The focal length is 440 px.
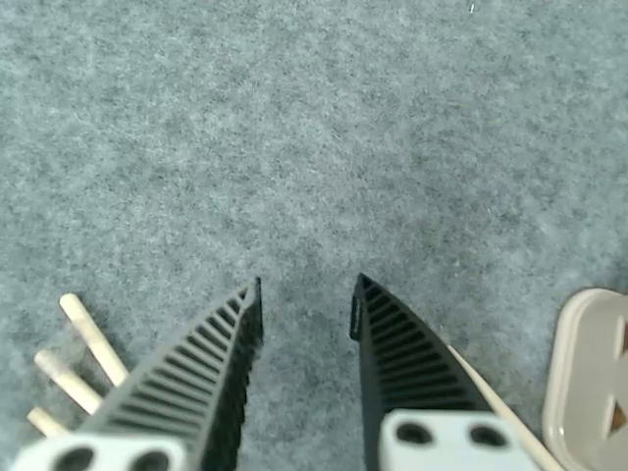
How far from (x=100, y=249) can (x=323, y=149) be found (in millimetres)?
89

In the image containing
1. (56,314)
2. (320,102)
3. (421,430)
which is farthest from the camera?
(320,102)

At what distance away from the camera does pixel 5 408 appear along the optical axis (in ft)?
0.47

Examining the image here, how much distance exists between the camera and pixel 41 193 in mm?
156

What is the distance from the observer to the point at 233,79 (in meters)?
0.18

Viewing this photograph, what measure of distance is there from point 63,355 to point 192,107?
0.10 metres

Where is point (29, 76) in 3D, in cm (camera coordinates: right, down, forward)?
(-10.5, -6.0, 16.4)

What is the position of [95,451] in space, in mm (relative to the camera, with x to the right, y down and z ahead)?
(-34, 34, 70)

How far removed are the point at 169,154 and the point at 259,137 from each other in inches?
1.35

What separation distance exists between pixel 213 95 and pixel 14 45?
0.249ft

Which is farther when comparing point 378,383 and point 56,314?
point 56,314

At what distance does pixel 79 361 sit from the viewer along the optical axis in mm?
147

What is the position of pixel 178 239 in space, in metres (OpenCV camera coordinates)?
(-0.049, 0.001, 0.160)

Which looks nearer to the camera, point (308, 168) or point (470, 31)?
point (308, 168)

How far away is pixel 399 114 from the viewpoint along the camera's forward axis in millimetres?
183

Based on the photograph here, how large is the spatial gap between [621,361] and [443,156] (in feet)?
0.31

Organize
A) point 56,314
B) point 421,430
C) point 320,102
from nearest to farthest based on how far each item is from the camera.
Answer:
point 421,430 < point 56,314 < point 320,102

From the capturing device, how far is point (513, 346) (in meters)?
0.17

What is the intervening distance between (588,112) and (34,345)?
0.778 ft

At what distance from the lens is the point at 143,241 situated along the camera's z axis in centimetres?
15.8

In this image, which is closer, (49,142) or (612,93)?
(49,142)

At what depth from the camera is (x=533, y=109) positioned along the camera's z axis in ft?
0.63

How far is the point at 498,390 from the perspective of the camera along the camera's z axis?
167 mm
